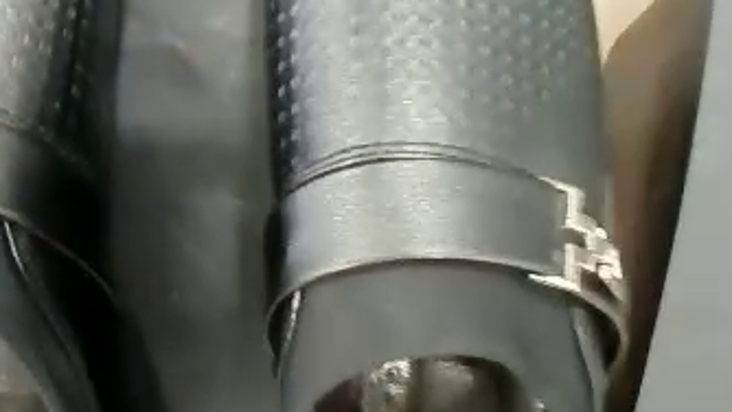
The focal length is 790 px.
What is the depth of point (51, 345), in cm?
16.0
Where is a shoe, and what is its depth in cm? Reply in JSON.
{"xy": [448, 272], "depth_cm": 14.6}
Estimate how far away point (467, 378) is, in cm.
21.5
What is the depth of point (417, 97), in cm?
15.7
